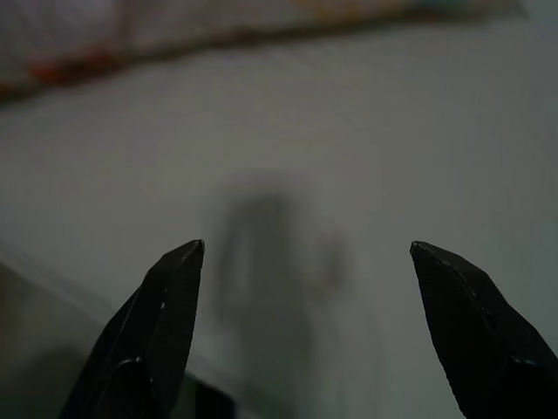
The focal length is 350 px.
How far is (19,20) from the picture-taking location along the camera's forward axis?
232mm

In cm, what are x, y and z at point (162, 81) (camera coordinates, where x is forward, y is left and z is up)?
(32.4, 10.8, 11.1)

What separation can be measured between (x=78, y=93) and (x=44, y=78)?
0.030 metres

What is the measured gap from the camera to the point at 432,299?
0.098 meters

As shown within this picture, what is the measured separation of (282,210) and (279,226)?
14 millimetres

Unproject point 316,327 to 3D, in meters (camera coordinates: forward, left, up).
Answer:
(0.259, -0.026, -0.091)

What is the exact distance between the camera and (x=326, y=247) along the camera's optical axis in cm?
28.3

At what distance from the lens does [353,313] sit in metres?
0.263

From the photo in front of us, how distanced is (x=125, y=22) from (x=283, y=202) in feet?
0.588

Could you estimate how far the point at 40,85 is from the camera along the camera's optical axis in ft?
0.974

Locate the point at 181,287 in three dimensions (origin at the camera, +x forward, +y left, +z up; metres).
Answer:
(0.090, 0.025, -0.022)

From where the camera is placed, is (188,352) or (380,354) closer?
(188,352)

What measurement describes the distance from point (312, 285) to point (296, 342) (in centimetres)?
4.3

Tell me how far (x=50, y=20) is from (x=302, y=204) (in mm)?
221

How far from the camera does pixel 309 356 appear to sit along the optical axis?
252 mm

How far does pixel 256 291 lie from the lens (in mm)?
266

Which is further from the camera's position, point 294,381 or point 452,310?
point 294,381

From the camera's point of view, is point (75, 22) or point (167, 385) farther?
point (75, 22)

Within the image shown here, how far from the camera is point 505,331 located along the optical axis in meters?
0.071

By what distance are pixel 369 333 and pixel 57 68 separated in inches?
12.23

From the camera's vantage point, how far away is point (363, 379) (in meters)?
0.246
